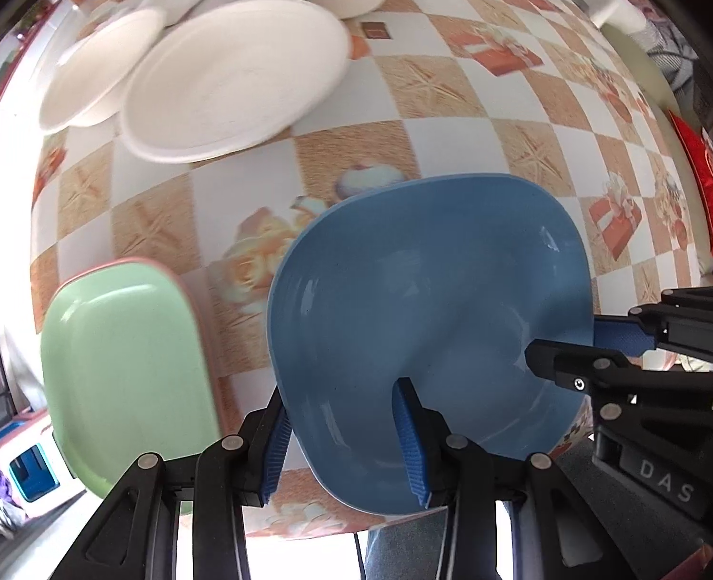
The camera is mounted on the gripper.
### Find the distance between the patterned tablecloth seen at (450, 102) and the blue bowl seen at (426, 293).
151 mm.

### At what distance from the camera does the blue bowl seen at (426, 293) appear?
143 mm.

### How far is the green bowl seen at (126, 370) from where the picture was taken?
153 mm.

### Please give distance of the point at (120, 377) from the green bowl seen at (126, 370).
10 mm.

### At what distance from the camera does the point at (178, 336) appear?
158 mm.

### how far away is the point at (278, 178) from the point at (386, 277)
98 mm.

